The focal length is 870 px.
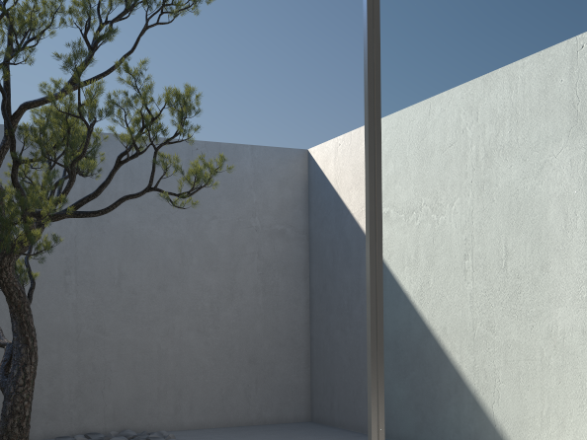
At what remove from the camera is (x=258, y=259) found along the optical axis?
8625 millimetres

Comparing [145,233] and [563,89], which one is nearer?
[563,89]

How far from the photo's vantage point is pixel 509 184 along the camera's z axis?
8.75 feet

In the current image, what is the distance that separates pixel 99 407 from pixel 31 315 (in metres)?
3.13

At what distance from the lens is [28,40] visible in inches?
186

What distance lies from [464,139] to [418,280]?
45 cm

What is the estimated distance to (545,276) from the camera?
269 centimetres

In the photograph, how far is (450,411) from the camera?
8.21 ft

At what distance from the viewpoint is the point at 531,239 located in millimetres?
2684

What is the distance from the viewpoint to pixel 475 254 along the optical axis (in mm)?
2594

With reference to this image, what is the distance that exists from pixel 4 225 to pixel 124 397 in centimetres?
414

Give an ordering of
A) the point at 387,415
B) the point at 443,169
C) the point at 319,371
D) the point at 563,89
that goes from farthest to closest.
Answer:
the point at 319,371 → the point at 563,89 → the point at 443,169 → the point at 387,415

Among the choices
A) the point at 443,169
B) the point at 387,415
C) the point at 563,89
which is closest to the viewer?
the point at 387,415

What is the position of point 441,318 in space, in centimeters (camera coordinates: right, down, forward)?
(43, 29, 252)

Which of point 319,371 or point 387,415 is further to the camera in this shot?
point 319,371

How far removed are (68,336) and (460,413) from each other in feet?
19.3

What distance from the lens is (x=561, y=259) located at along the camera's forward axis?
272cm

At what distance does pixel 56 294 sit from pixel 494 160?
588cm

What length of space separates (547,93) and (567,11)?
0.91 ft

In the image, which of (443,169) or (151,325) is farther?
(151,325)

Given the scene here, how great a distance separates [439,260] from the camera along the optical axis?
8.33ft

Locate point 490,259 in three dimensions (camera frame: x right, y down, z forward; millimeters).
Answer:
(592, 120, 2613)

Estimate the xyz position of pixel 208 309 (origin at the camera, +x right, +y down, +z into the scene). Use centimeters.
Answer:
(-82, 86, 836)
